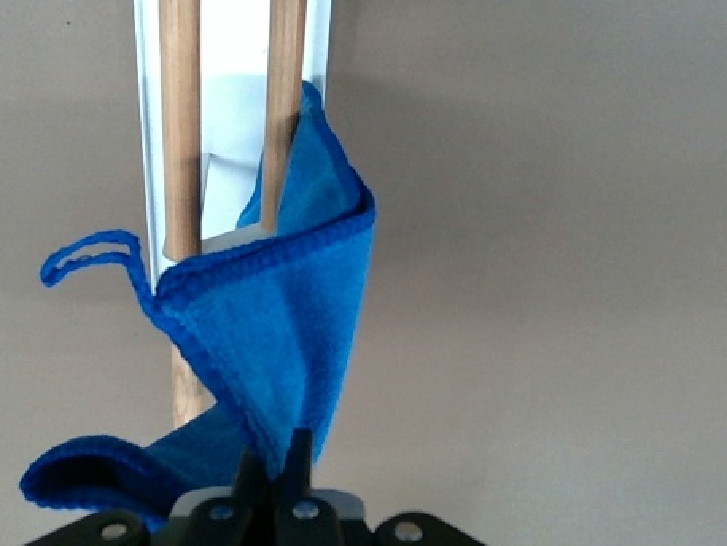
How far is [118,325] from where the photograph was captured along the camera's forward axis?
0.419 m

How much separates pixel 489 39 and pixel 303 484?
314 millimetres

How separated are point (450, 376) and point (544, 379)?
8.0cm

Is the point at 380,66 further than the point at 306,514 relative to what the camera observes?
Yes

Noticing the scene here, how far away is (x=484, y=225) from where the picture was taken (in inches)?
16.96

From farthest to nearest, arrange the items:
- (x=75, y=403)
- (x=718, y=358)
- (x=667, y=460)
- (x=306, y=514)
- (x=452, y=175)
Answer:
(x=667, y=460) → (x=718, y=358) → (x=75, y=403) → (x=452, y=175) → (x=306, y=514)

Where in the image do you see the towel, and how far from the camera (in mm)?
[282,328], 143 mm

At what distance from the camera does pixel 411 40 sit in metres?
0.362

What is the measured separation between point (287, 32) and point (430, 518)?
19.7 centimetres

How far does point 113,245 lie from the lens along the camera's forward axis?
0.389 m

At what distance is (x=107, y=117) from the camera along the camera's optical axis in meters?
0.351

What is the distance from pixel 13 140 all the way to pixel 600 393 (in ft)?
1.563

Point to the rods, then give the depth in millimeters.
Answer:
[180,75], 221 millimeters

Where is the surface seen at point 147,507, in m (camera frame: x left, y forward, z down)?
(0.052, 0.145, 0.056)

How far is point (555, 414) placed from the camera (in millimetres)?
531

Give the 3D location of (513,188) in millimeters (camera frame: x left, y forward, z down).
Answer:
(-100, 421, -57)

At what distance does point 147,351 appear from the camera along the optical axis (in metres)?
0.433

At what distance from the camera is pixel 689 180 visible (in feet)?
1.453

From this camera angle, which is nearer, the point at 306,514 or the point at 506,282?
the point at 306,514
